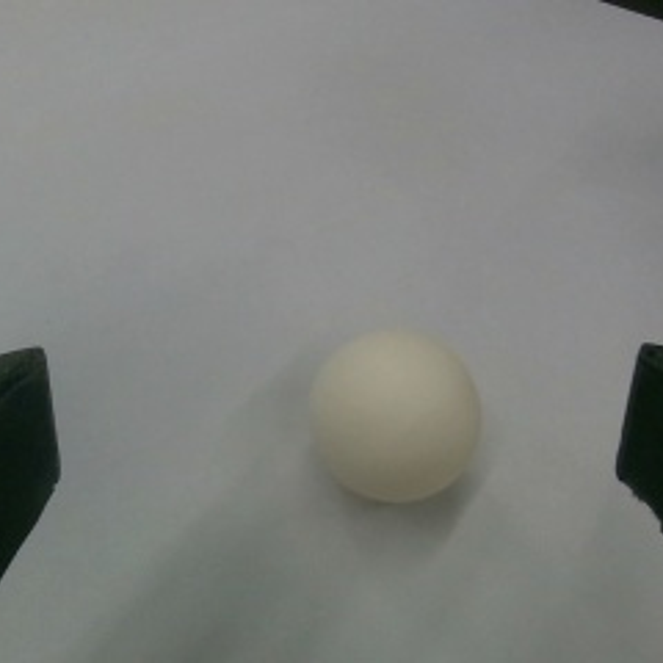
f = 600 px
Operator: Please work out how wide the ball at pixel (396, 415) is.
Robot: Approx. 3.6 centimetres.
